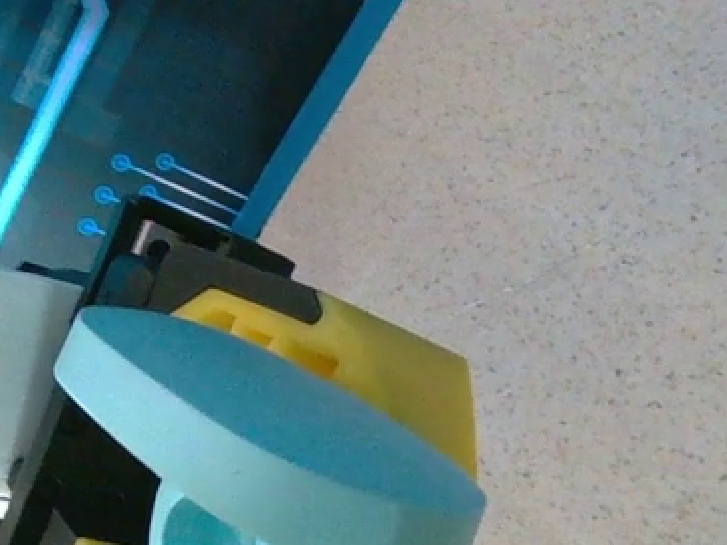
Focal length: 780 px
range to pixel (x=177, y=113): 72.0 cm.
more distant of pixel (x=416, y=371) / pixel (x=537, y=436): Pixel (x=537, y=436).
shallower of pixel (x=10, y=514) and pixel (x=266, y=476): Pixel (x=266, y=476).
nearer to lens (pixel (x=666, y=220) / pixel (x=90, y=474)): Pixel (x=90, y=474).
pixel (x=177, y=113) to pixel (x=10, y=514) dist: 60.8 cm.
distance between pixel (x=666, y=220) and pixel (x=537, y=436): 13.2 cm.
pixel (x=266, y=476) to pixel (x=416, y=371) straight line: 5.9 cm.
